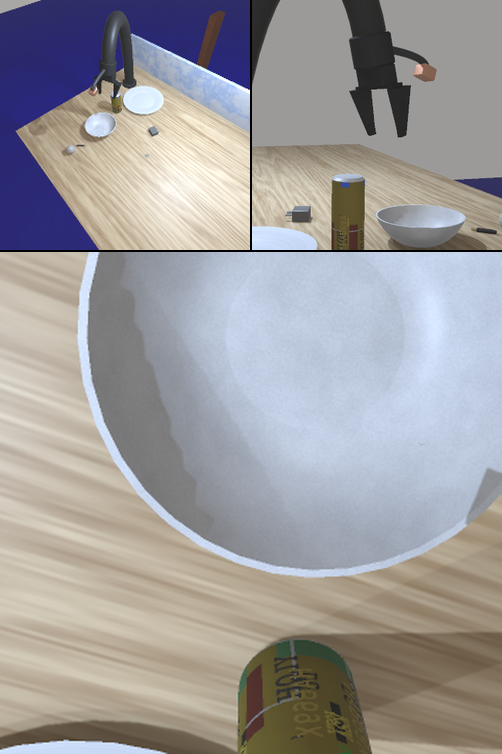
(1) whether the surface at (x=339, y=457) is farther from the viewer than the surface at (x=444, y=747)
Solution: No
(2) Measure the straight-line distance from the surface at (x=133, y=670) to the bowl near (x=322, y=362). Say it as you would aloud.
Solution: One hundred sixty millimetres
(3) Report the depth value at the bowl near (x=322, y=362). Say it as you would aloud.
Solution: Two hundred eighty-five millimetres
